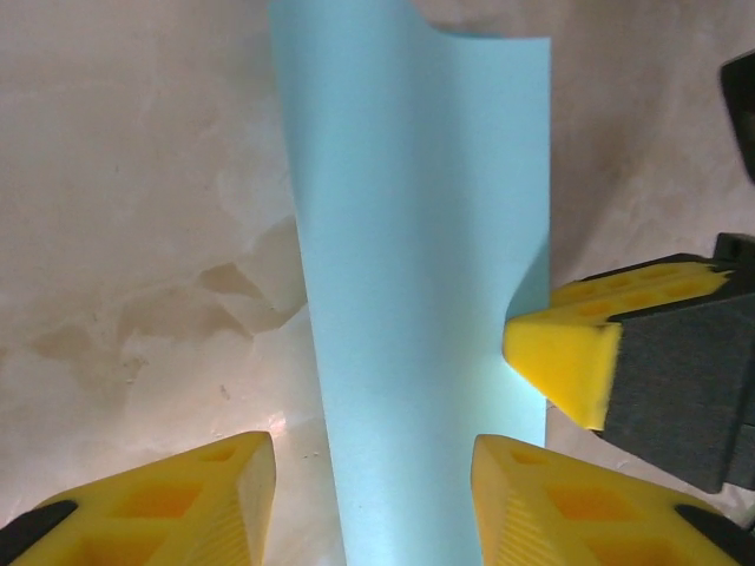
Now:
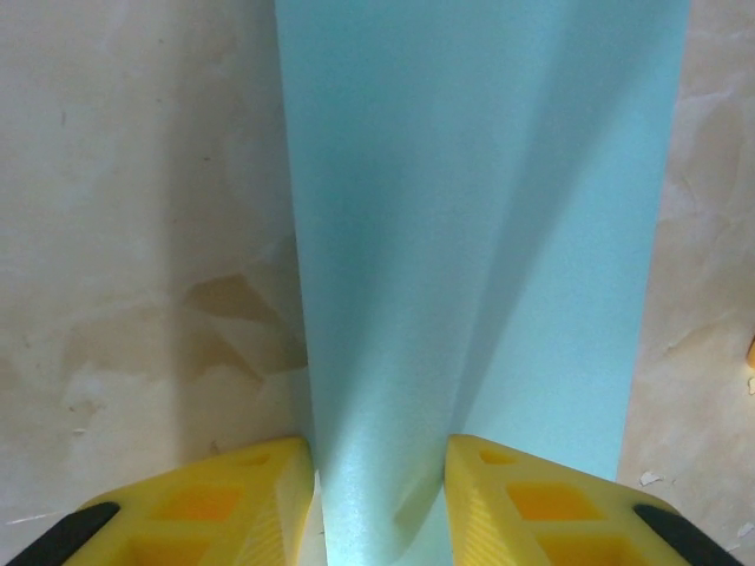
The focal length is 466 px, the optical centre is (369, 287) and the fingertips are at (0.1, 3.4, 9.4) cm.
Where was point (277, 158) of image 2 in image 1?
[250, 185]
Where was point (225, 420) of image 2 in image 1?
[229, 369]
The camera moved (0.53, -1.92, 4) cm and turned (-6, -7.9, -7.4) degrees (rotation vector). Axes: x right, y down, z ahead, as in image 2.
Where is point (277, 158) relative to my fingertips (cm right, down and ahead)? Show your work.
Same point in image 1: (250, 185)
Lens distortion: small
Without the rotation = (250, 185) rotated by (6, 7.9, 7.4) degrees = (331, 125)
Parallax in x = 331 - 277 = 54 px
Pixels from centre = 331 - 369 = -38 px
Depth = (focal length * move right - pixels from centre * move ahead) / parallax = (466 * 0.53 - (-38) * 4) / 54 = (246.98 - (-152)) / 54 = 398.98 / 54 = 7.4 cm
Right of the camera = (x - centre x) * depth / focal length = (277 - 369) * 7.4 / 466 = -1.5 cm
Down from the camera = (y - centre y) * depth / focal length = (158 - 287) * 7.4 / 466 = -2.0 cm
From the fingertips = (right, down, depth) - fingertips = (-1.5, -2.0, 7.4) - (0.1, 3.4, 9.4) = (-1.6, -5.4, -2.0) cm
Between the fingers? no
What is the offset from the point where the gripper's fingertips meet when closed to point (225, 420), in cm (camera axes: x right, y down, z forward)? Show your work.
Same point in image 1: (229, 369)
Lens distortion: small
Without the rotation = (229, 369) rotated by (6, 7.9, 7.4) degrees = (292, 304)
Parallax in y = 304 - 420 = -116 px
Pixels from centre = 304 - 287 = 17 px
Depth = (focal length * move down - pixels from centre * move ahead) / parallax = (466 * (-1.92) - 17 * 4) / (-116) = (-894.72 - 68) / (-116) = -962.72 / (-116) = 8.3 cm
Right of the camera = (x - centre x) * depth / focal length = (225 - 369) * 8.3 / 466 = -2.6 cm
Down from the camera = (y - centre y) * depth / focal length = (420 - 287) * 8.3 / 466 = 2.4 cm
From the fingertips = (right, down, depth) - fingertips = (-2.6, 2.4, 8.3) - (0.1, 3.4, 9.4) = (-2.7, -1.0, -1.1) cm
Between the fingers? maybe
